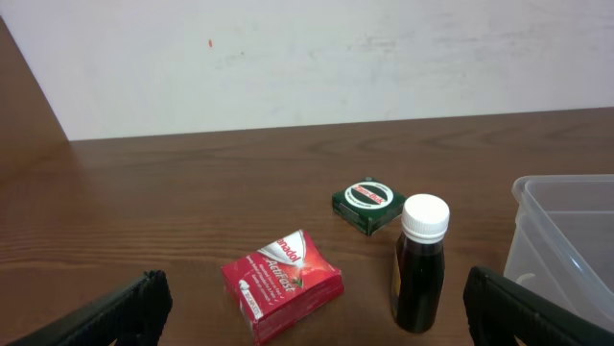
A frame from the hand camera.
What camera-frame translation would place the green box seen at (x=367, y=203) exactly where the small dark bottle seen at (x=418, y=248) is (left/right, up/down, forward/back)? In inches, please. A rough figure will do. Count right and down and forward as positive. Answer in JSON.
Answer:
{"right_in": 0, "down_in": 1, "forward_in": -6}
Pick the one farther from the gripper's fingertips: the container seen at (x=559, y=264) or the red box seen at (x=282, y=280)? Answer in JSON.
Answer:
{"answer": "container"}
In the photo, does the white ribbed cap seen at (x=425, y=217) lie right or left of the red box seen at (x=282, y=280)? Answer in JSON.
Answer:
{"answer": "right"}
